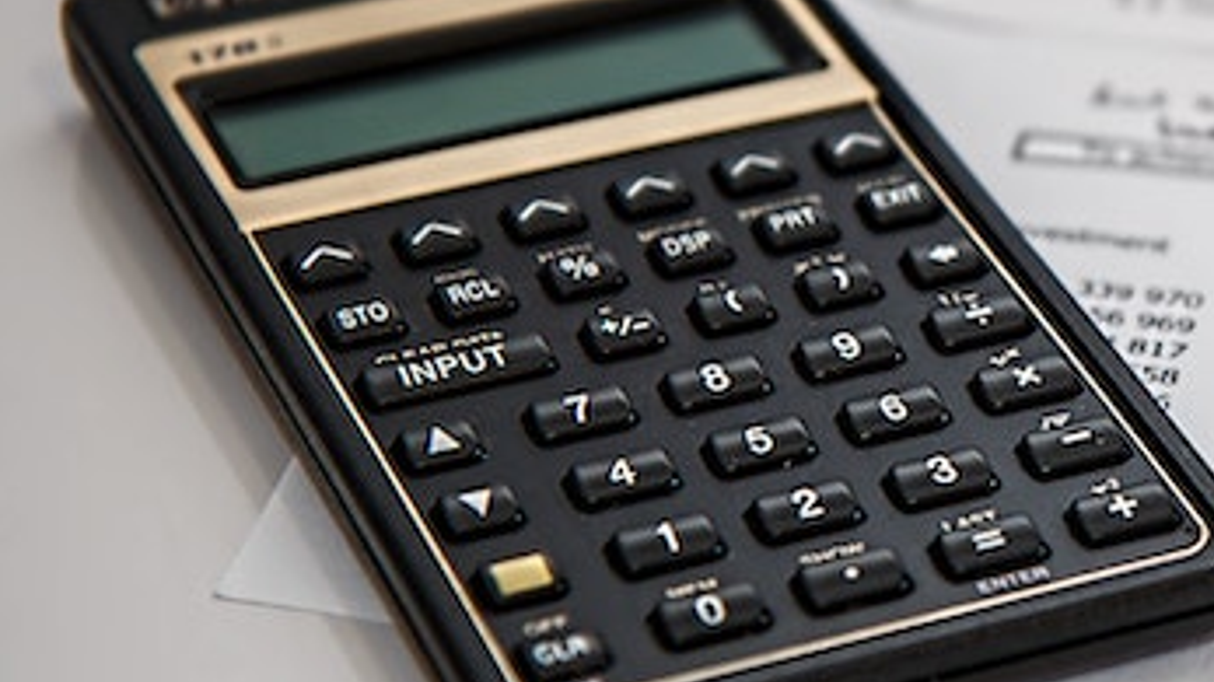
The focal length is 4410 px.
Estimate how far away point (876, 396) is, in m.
0.470
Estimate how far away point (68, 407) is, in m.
0.491
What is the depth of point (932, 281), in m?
0.485
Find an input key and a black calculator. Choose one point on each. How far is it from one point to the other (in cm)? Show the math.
Input key: pixel (453, 368), depth ≈ 46.9 cm
Black calculator: pixel (652, 327), depth ≈ 47.7 cm
Gap in the image plane ≈ 2.1 cm
Depth gap = 47.7 - 46.9 = 0.8 cm
Straight-line distance = √(gap in the image plane² + depth gap²) = √(2.1² + 0.8²) = 2.2 cm
